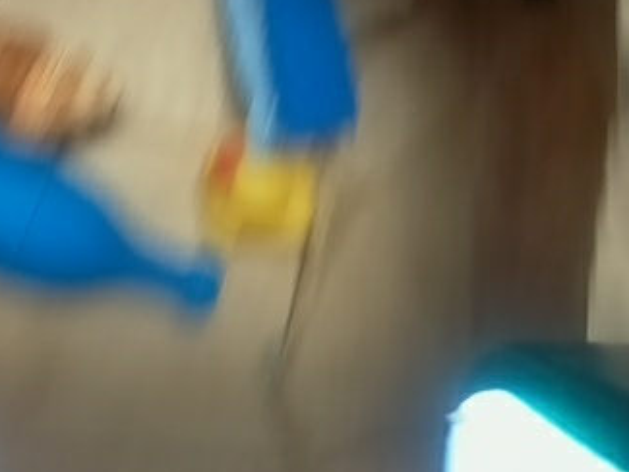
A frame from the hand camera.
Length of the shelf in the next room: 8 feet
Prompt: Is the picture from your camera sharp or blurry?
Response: The picture is quite blurry, as if the camera was moving.

Prompt: Depth reading at the spot at column 285, row 10 (cm)?
Response: Roughly 17.1cm

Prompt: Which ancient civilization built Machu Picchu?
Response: The Inca

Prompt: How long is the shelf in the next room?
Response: The shelf in the next room is 8 feet long.

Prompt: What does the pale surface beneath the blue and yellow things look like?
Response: It is a plain beige or light tan surface.

Prompt: Depth to the surface at column 374, row 399, please. Answer in cm.
Response: Roughly 20.4cm

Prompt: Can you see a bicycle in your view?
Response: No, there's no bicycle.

